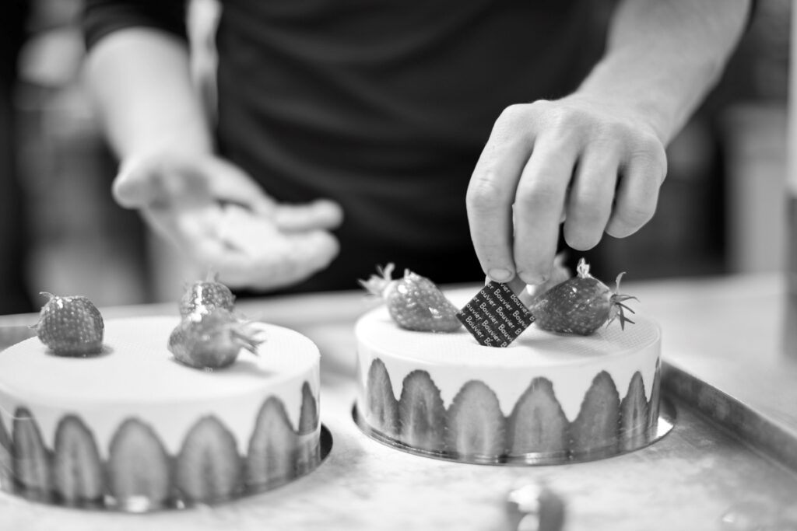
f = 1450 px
How far off is the strawberry at [580, 304] from whoever took this picture? Tell me briefly.
Looks like 28.9 in.
What's the camera's distance to the chocolate decoration square? Tell me briefly.
28.6 in from the camera.
I'm trying to figure out if the spot at [8, 444] or the spot at [236, 263] is closer to the camera. Which? Tell me briefly.
the spot at [8, 444]
If I'm looking through this camera, how far away is the cake base at [531, 458]? Tell me briefly.
I'd estimate 27.7 in.
I want to know how far the spot at [658, 80] is from the camera. Tell me briefly.
Approximately 32.7 in.
camera to the spot at [43, 448] distance pls
Tell me briefly.
Looks like 25.9 in.
